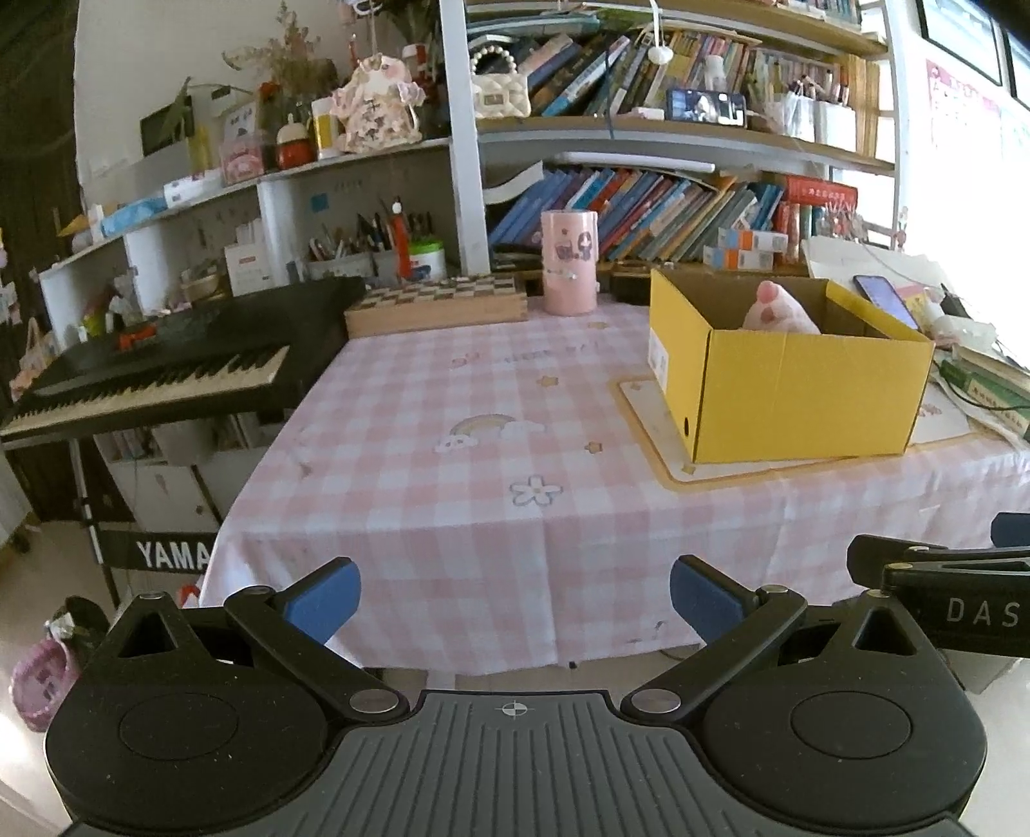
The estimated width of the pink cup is 3.4 in.
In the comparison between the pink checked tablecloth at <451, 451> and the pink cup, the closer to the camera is the pink checked tablecloth.
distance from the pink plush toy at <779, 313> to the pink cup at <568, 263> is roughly 14.8 in
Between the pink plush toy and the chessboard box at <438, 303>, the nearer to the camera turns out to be the pink plush toy.
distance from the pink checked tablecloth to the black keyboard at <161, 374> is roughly 24.6 in
